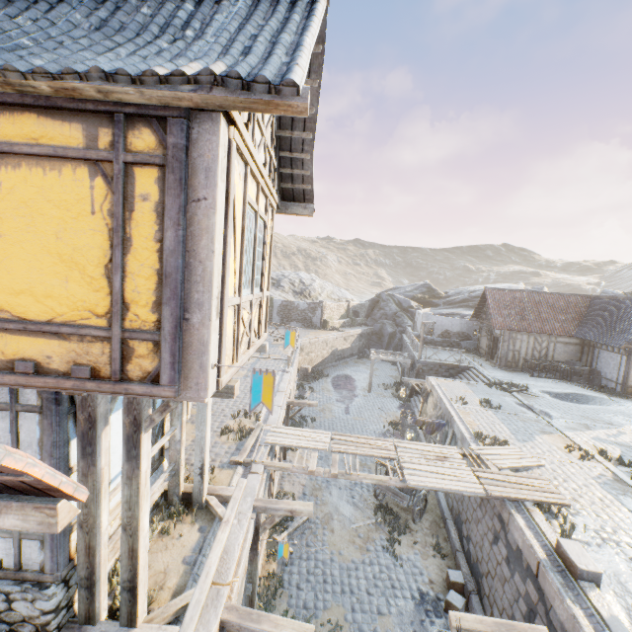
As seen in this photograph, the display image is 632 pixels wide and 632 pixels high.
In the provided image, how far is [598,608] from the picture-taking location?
18.0ft

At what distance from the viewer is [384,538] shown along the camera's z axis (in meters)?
11.0

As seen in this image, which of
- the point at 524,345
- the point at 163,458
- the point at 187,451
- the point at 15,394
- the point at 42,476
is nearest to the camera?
the point at 42,476

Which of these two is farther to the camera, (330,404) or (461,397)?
(330,404)

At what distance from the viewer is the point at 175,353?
3.38 meters

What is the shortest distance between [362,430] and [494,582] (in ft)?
36.1

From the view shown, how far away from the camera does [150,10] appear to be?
396 cm

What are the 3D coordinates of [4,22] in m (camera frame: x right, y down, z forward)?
(-3.55, -3.34, 3.60)

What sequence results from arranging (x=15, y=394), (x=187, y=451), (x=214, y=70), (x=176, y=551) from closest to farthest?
(x=214, y=70) < (x=15, y=394) < (x=176, y=551) < (x=187, y=451)

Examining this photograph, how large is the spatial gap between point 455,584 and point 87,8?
1439 centimetres

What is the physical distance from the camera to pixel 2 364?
3445 millimetres

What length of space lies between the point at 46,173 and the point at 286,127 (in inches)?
174

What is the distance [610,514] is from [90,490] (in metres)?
11.7

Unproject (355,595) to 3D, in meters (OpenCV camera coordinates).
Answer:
(1.10, 7.87, 8.88)

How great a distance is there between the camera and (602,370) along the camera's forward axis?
68.3 feet

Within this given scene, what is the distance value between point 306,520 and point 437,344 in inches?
911

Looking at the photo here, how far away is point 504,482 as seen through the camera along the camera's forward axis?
29.0ft

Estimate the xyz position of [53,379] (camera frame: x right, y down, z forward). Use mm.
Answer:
(-2828, 687, 3408)

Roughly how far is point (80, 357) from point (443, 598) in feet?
37.0

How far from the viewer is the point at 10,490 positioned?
8.48ft

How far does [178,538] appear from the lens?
6.40 m

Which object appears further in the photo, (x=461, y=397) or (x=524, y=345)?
(x=524, y=345)
